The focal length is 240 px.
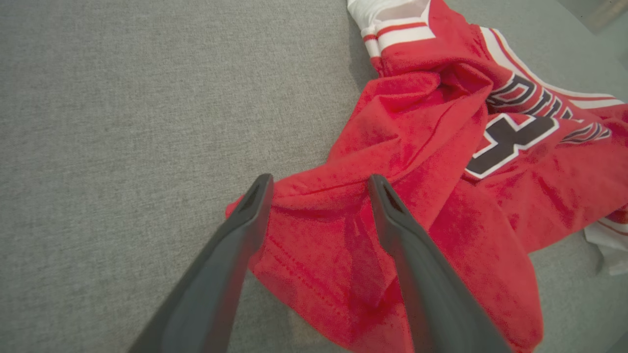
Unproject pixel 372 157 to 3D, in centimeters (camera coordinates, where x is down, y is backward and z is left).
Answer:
(-0.6, -13.0, -3.2)

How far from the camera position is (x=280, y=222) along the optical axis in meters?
0.13

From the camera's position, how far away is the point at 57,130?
0.420 feet

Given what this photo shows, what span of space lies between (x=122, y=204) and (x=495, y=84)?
9.13 inches

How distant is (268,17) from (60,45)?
0.481 feet

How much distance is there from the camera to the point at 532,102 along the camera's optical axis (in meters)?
0.16

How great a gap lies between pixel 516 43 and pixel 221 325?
38.5 centimetres

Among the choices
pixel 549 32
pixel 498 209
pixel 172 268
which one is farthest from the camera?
pixel 549 32

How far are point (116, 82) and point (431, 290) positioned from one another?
0.644 ft

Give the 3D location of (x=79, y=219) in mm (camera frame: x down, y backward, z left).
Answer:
(25, -114, 116)

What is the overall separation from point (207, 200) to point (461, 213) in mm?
147

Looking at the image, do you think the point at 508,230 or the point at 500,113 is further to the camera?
the point at 500,113

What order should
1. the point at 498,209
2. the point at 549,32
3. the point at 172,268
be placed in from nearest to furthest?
the point at 172,268 → the point at 498,209 → the point at 549,32

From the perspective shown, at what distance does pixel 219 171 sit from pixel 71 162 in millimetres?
77

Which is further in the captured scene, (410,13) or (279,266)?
(410,13)

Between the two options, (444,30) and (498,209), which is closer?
(498,209)

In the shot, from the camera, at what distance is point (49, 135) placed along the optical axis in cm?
12.6

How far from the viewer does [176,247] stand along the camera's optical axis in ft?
0.39

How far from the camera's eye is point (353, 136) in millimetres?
146

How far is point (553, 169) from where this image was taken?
0.17 metres

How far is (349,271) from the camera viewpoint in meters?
0.13

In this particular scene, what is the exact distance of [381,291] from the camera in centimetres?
12.4

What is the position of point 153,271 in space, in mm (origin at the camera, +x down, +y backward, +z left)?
(50, -114, 77)
